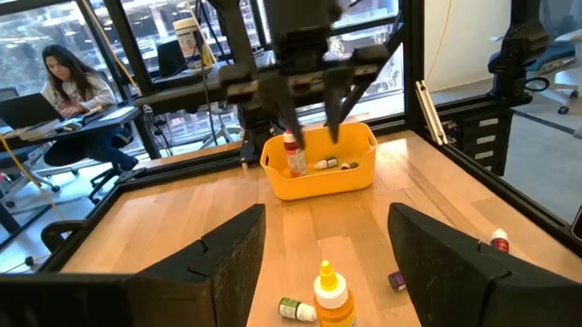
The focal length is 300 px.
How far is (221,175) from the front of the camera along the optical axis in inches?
26.78

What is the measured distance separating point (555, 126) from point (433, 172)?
2366mm

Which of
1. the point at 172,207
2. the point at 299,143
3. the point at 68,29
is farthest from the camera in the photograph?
the point at 68,29

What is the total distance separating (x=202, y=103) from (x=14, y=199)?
3253 mm

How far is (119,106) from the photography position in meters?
2.108

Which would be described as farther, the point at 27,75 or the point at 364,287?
the point at 27,75

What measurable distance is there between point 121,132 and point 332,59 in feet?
8.336

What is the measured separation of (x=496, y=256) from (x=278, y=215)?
0.449 meters

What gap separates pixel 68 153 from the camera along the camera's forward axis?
2.197m

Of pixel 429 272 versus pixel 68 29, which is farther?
pixel 68 29

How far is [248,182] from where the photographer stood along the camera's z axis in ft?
2.062

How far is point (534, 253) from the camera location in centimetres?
34.6

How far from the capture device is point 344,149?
0.609m

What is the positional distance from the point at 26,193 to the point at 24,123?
1.620 meters

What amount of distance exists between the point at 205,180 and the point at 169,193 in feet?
0.270

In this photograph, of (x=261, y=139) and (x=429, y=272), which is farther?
(x=261, y=139)

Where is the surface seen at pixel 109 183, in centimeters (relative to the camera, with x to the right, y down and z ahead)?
(-174.3, 15.8, 276.5)

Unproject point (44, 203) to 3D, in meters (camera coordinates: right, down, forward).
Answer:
(-2.358, 0.346, 2.749)

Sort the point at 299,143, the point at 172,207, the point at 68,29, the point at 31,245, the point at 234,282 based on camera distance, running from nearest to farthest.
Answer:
the point at 234,282 < the point at 299,143 < the point at 172,207 < the point at 31,245 < the point at 68,29

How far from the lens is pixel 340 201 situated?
50.8 cm

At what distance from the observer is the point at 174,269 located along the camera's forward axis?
60mm

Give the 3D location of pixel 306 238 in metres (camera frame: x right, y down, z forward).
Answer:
(0.020, 0.108, 0.440)

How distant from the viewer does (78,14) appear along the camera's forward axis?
9.126 ft
